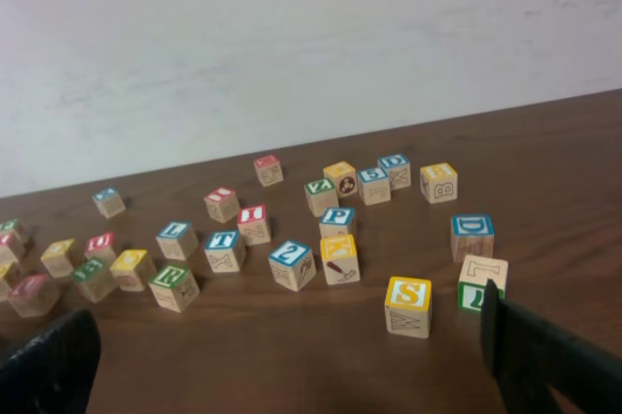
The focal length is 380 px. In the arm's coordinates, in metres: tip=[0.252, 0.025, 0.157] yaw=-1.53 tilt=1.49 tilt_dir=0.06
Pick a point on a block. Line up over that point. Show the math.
Block: at (410, 291)
Where the gripper would land: below the picture
Gap right in the picture ≈ 0.062 m
Gap up in the picture ≈ 0.146 m
Picture right, in the arm's axes = (cos(yaw), sin(yaw)) = (cos(-1.53), sin(-1.53)) = (0.041, -0.999)
Picture up, in the arm's axes = (-sin(yaw), cos(yaw)) = (0.999, 0.041)
Move = gap right × picture right + gap up × picture up = 0.062 × (0.041, -0.999) + 0.146 × (0.999, 0.041) = (0.148, -0.056) m
Target = tip + move = (0.252, 0.025) + (0.148, -0.056) = (0.400, -0.031) m
Distance to move = √(0.148² + (-0.056)²) = 0.158 m
Lined up already (within 0.02 m)? 0.158 ≥ 0.02, so no
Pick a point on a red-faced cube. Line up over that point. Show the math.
Red-faced cube: at (254, 225)
Where the gripper would land: below the picture
Gap right in the picture ≈ -0.066 m
Gap up in the picture ≈ 0.273 m
Picture right, in the arm's axes = (cos(yaw), sin(yaw)) = (cos(-1.53), sin(-1.53)) = (0.041, -0.999)
Picture up, in the arm's axes = (-sin(yaw), cos(yaw)) = (0.999, 0.041)
Move = gap right × picture right + gap up × picture up = -0.066 × (0.041, -0.999) + 0.273 × (0.999, 0.041) = (0.270, 0.077) m
Target = tip + move = (0.252, 0.025) + (0.270, 0.077) = (0.522, 0.102) m
Distance to move = √(0.270² + 0.077²) = 0.281 m
Lined up already (within 0.02 m)? 0.281 ≥ 0.02, so no
